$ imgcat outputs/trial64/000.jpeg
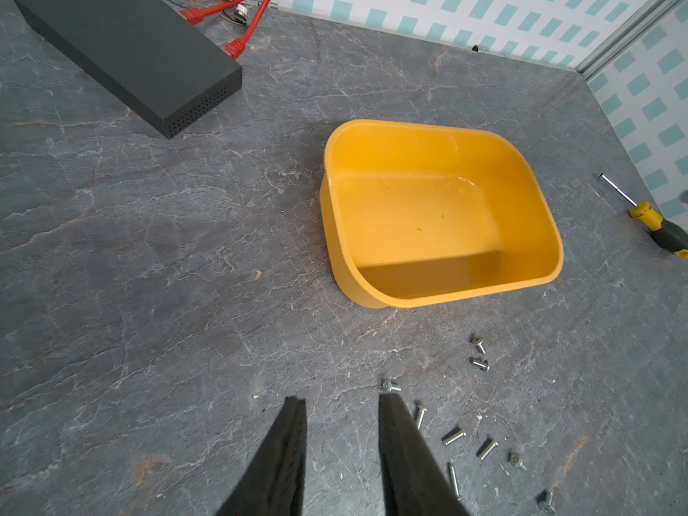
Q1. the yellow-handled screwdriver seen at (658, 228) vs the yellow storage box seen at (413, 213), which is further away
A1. the yellow-handled screwdriver

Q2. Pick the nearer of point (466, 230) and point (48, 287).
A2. point (48, 287)

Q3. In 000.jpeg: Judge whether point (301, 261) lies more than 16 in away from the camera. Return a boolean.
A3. false

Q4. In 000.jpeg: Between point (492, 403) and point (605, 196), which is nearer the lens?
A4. point (492, 403)

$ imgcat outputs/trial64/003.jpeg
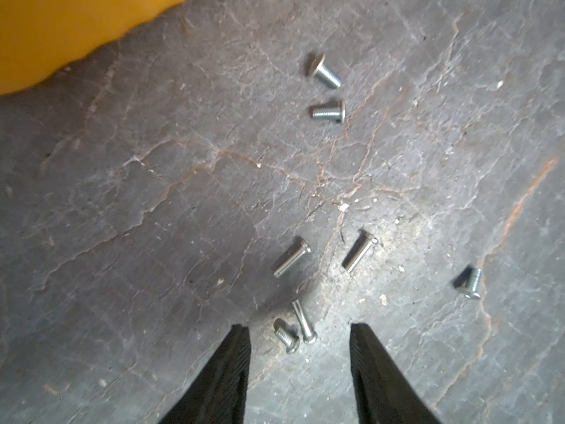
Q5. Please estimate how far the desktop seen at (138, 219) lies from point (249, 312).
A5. 2.6 in

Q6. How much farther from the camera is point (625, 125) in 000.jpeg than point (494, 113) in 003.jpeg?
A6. 19.8 in

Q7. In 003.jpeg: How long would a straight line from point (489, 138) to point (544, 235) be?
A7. 2.7 in

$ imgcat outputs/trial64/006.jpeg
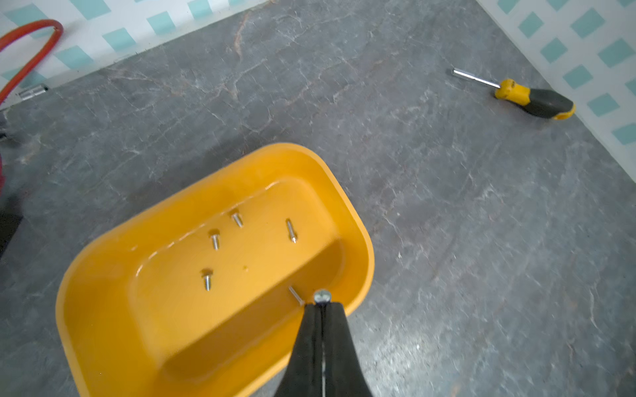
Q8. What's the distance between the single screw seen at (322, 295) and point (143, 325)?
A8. 9.3 in

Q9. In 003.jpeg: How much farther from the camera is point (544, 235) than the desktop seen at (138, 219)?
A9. 0.9 in

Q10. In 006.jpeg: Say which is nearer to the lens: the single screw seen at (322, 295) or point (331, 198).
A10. the single screw seen at (322, 295)

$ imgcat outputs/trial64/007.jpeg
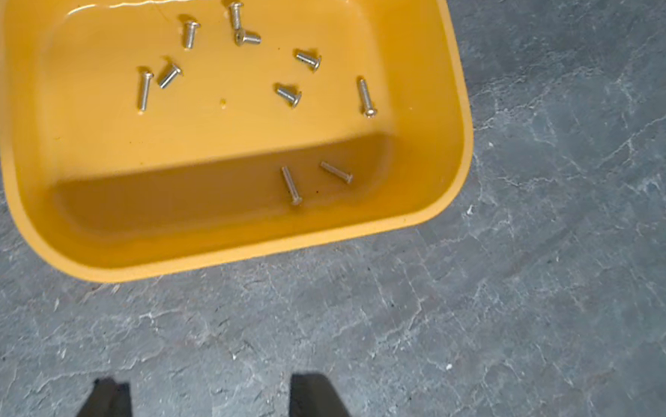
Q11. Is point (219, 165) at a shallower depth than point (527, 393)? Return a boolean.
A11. true

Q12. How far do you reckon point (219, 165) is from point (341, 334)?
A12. 4.8 in

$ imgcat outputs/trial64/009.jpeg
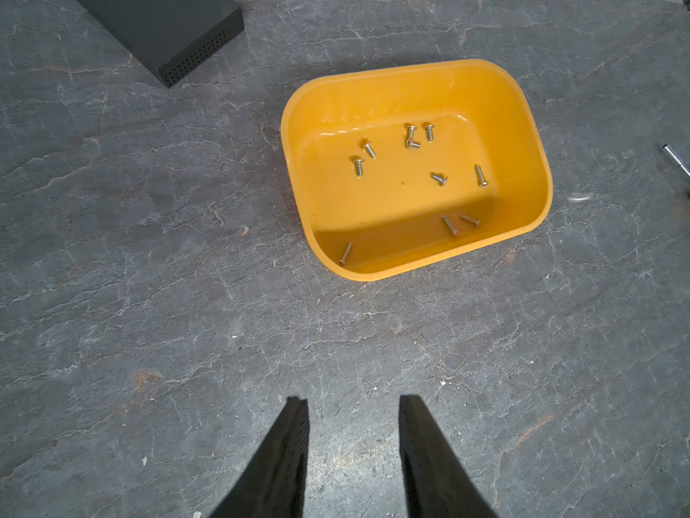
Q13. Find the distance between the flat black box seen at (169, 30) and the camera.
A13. 10.0 in

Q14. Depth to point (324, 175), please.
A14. 11.5 in

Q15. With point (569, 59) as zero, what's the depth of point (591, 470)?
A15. -2.9 in

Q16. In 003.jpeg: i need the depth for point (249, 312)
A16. 4.8 in

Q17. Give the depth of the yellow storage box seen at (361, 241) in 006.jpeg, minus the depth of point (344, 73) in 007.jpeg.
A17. -4.8 in

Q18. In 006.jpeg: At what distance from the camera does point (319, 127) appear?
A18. 12.0 in

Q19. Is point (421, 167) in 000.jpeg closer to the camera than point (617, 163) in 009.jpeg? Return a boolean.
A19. true

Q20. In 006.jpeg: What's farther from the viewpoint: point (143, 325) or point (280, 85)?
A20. point (280, 85)

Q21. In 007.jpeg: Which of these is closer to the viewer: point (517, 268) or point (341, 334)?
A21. point (341, 334)

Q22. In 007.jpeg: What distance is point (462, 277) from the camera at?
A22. 14.8 in

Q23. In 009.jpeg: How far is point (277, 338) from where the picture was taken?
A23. 10.6 in

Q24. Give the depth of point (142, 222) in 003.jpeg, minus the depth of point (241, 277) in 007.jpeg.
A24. -7.7 in

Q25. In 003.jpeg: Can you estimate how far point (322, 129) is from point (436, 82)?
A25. 2.6 in

